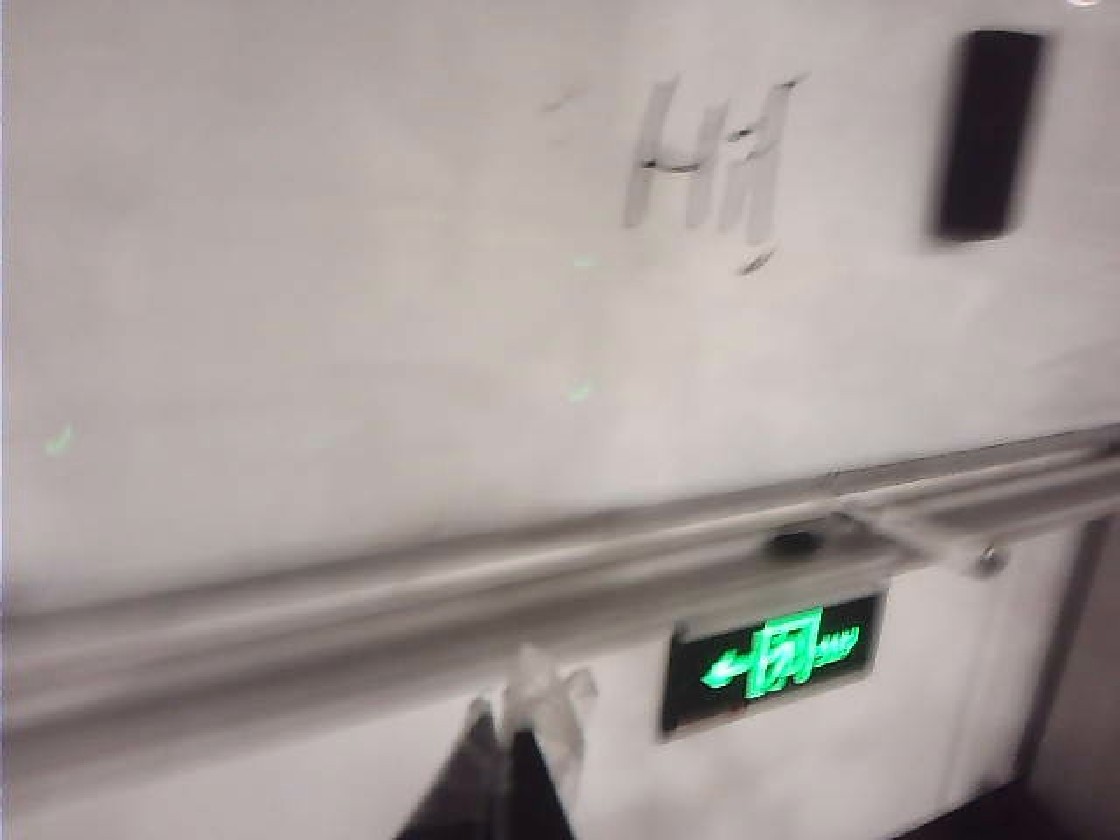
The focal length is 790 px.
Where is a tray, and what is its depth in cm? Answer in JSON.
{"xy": [350, 630], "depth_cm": 41.3}
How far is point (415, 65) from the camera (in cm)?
34.0
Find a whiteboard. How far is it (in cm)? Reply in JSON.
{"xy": [350, 263], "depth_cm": 35.7}
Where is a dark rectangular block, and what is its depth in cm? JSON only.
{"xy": [989, 133], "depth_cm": 50.0}
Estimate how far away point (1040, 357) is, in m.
0.656
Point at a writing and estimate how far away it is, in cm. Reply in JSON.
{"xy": [709, 158], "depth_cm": 42.9}
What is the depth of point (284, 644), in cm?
39.8
